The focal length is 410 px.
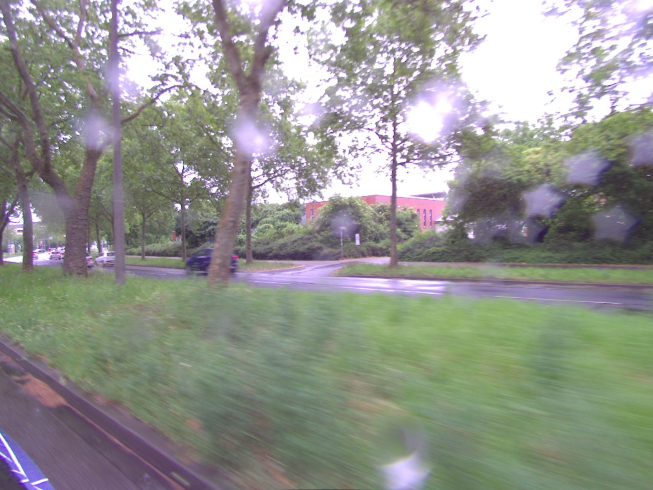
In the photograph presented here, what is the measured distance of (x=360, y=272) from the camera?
2060 centimetres

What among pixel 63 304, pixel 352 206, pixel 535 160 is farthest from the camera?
pixel 352 206

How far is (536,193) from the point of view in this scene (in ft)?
81.8

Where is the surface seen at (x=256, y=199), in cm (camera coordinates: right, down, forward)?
(-574, -364, 3357)

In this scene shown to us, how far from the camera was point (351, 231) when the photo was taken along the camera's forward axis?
36098 millimetres

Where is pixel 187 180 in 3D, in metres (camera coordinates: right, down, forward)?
(-13.83, -6.28, 40.69)

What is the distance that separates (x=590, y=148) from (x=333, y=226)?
21.4 m

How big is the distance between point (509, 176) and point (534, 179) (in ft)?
4.50

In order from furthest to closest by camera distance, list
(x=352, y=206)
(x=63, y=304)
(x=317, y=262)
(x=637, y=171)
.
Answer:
(x=352, y=206) → (x=317, y=262) → (x=637, y=171) → (x=63, y=304)

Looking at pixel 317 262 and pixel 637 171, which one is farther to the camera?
pixel 317 262

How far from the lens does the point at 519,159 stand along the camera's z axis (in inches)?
728

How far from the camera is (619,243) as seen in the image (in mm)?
21665

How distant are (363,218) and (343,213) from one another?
1869 millimetres

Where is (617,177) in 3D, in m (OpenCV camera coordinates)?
(13.17, -2.95, 18.29)

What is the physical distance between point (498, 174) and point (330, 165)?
35.5ft

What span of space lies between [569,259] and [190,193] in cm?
3275

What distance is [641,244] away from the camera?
2098 cm

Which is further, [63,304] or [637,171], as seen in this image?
[637,171]

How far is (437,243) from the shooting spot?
89.2 ft

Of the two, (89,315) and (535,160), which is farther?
(535,160)

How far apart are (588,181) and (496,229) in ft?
34.9

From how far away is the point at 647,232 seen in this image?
72.5ft

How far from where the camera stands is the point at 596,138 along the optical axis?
52.0 feet
